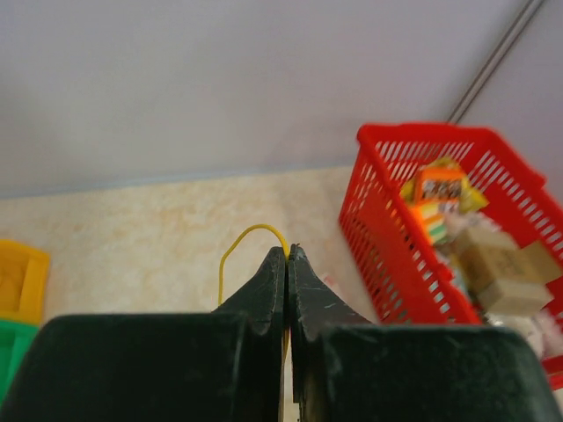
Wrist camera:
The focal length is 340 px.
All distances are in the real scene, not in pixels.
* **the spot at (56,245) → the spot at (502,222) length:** 82.7 cm
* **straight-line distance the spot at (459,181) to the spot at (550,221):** 18.0 cm
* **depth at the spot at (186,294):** 58.8 cm
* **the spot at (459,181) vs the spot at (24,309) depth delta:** 24.3 cm
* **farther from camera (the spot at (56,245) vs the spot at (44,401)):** the spot at (56,245)
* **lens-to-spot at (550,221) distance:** 58.5 cm
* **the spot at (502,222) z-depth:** 66.5 cm
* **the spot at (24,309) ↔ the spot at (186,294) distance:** 22.5 cm
